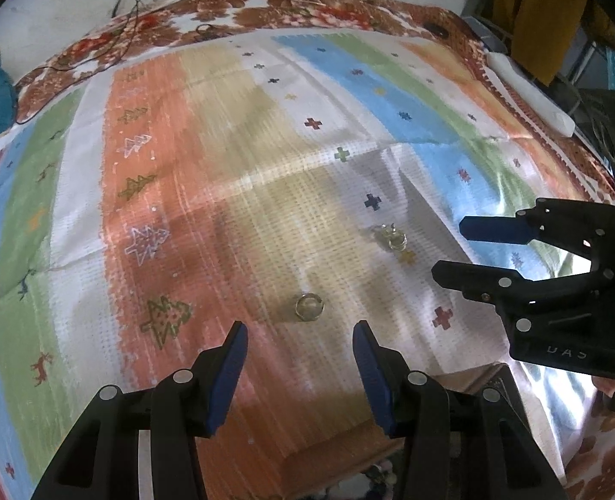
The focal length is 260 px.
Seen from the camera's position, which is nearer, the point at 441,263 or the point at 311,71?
the point at 441,263

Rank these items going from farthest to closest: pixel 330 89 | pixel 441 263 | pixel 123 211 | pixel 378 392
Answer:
1. pixel 330 89
2. pixel 123 211
3. pixel 441 263
4. pixel 378 392

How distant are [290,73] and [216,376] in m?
0.382

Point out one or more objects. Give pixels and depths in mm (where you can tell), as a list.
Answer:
- striped cloth (218, 186): 214 mm
- ring (308, 306)

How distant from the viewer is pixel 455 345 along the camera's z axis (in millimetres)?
177

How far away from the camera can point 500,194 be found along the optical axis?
0.889ft

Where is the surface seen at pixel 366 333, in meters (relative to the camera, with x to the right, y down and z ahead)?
(0.025, 0.035, 0.106)

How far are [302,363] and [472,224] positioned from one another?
5.96 inches

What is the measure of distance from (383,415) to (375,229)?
0.164 m

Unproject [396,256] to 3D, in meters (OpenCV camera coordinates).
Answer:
(0.072, 0.005, 0.206)

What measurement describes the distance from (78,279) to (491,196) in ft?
1.448

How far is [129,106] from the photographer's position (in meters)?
0.256

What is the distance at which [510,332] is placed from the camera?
8.3 cm

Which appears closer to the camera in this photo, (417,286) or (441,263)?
(441,263)

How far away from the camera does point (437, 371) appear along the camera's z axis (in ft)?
0.555

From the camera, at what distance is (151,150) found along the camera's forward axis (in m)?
0.226

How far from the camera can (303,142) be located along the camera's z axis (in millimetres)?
246

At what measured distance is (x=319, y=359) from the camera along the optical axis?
16.5 cm
